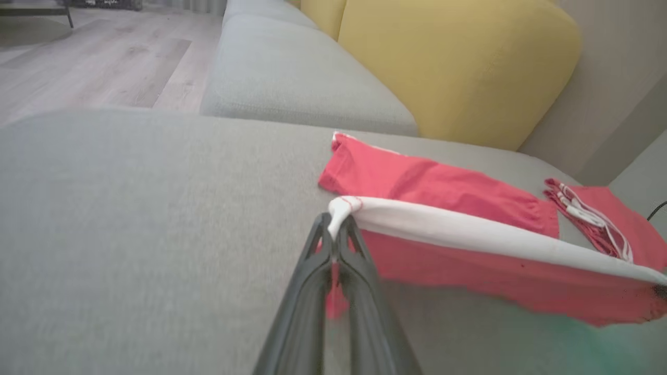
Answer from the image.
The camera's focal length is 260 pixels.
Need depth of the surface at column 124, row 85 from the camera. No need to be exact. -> 115 cm
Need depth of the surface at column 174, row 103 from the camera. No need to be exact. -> 113 cm
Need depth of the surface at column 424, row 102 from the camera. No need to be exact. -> 75 cm
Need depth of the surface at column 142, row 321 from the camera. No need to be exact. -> 16 cm
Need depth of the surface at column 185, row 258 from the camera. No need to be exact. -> 20 cm
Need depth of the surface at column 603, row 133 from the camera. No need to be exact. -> 60 cm
